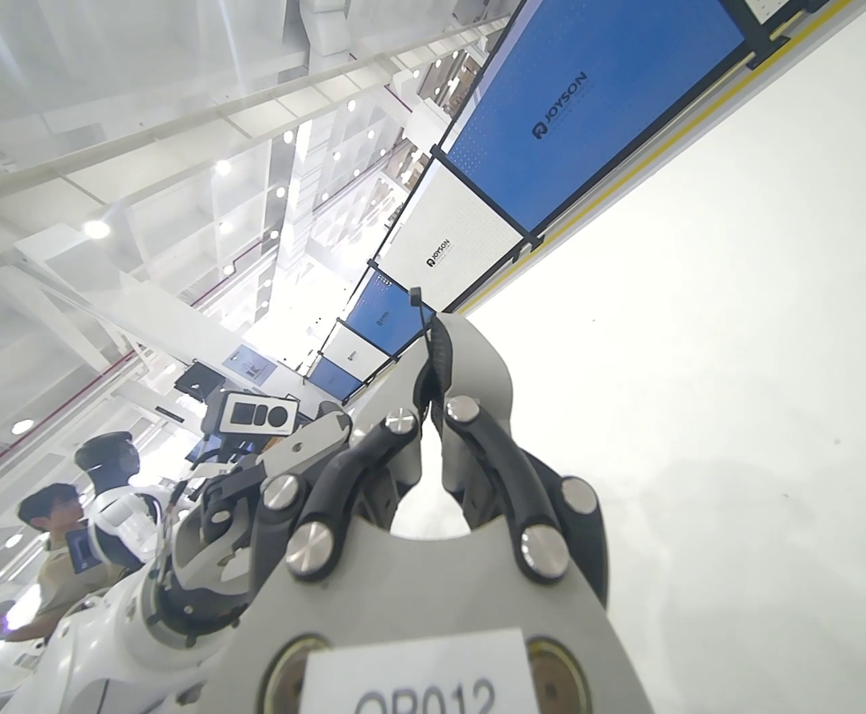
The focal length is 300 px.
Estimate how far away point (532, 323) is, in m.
0.39
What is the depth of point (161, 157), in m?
2.89
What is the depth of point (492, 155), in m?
1.84
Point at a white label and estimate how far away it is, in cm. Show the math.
Pixel: (479, 673)
Edges: (306, 671), (529, 671)
Size in pixels = 529 - 306 = 223 px
Physical size ≈ 3.3 cm
Depth = focal length · physical size / size in pixels = 300 · 3.3 / 223 = 4.4 cm
